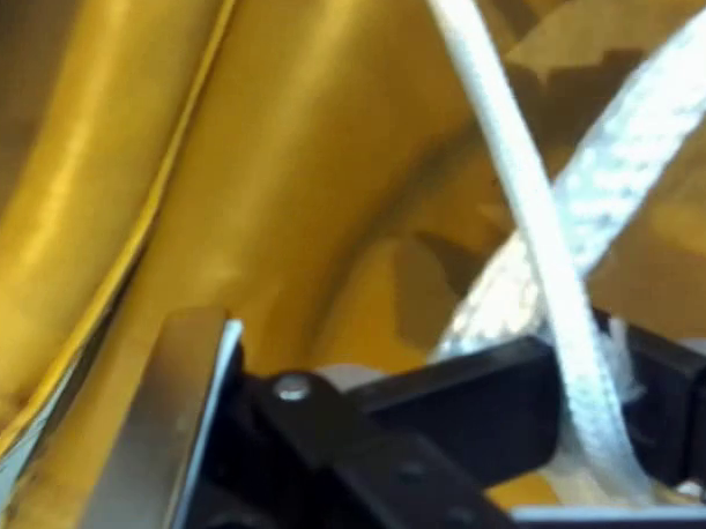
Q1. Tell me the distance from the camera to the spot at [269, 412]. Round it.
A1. 12 centimeters.

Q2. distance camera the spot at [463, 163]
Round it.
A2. 23 centimeters.

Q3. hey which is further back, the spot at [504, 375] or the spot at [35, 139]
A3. The spot at [35, 139].

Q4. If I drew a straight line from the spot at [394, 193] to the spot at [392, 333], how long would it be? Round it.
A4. 4 centimeters.

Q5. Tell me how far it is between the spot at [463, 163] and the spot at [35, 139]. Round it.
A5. 12 centimeters.

